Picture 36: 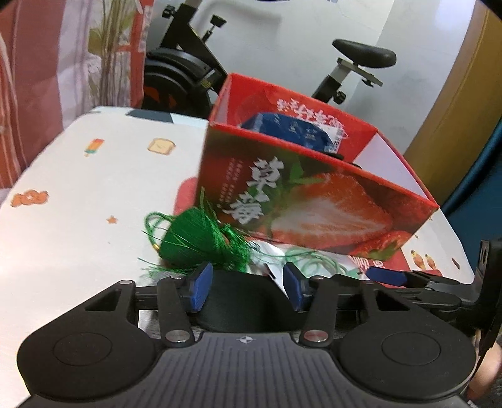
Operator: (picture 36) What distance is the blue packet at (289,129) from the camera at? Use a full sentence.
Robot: The blue packet at (289,129) lies at roughly 310 millimeters from the camera.
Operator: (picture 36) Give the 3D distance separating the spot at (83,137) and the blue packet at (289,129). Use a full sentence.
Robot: The blue packet at (289,129) lies at a distance from the spot at (83,137) of about 338 millimeters.
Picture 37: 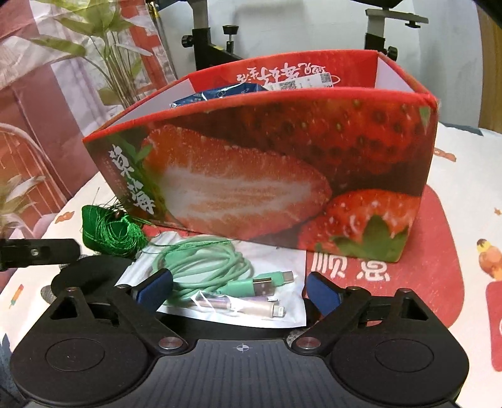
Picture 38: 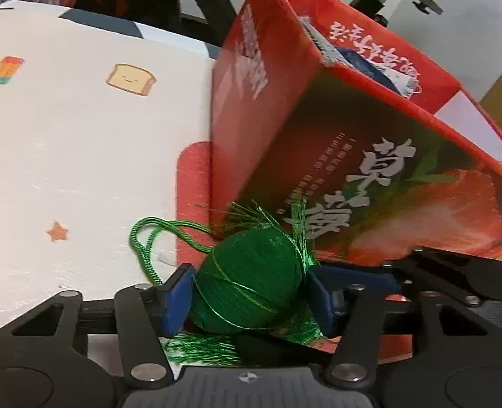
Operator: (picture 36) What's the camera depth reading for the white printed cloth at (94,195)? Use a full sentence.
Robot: The depth of the white printed cloth at (94,195) is 248 millimeters.
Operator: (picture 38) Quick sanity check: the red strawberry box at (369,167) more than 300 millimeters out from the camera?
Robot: no
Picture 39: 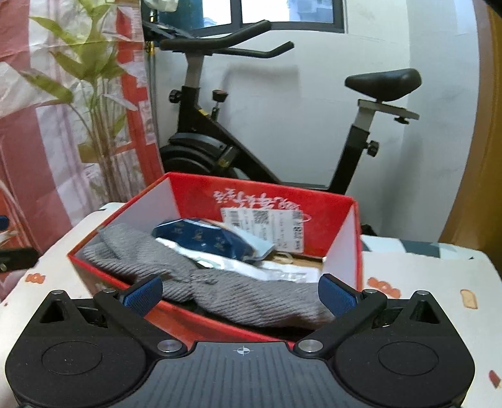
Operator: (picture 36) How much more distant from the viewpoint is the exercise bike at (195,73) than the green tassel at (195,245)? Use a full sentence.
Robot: From the viewpoint, the exercise bike at (195,73) is farther than the green tassel at (195,245) by approximately 487 millimeters.
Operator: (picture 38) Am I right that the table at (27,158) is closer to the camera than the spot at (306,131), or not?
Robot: no
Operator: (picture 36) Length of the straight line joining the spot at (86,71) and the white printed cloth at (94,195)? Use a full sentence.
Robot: The white printed cloth at (94,195) lies at a distance from the spot at (86,71) of about 284 millimeters.
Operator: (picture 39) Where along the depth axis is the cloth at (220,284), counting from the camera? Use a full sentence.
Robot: From the lens, the cloth at (220,284) is about 224 millimeters away.
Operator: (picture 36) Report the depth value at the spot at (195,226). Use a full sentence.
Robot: The distance from the camera to the spot at (195,226) is 193 millimeters.
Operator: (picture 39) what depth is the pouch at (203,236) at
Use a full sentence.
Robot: The pouch at (203,236) lies at roughly 301 millimeters from the camera.
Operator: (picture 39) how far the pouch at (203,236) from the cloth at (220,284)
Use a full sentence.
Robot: The direct distance between the pouch at (203,236) and the cloth at (220,284) works out to 91 millimeters.
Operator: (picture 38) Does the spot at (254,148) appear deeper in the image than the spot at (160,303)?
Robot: yes
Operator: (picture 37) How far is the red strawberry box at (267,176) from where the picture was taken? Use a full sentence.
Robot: The distance from the camera to the red strawberry box at (267,176) comes out to 145 millimeters.
